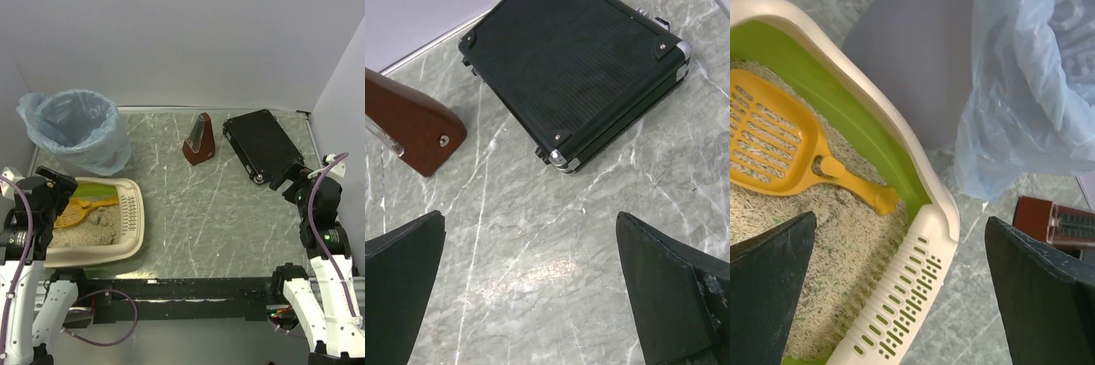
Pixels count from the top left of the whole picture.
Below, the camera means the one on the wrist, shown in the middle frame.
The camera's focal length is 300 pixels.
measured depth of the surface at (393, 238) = 0.104m.
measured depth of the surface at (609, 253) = 0.358m.
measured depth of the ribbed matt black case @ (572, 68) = 0.382m.
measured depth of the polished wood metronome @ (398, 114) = 0.401m.
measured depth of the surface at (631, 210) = 0.364m.
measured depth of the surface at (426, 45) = 0.621m.
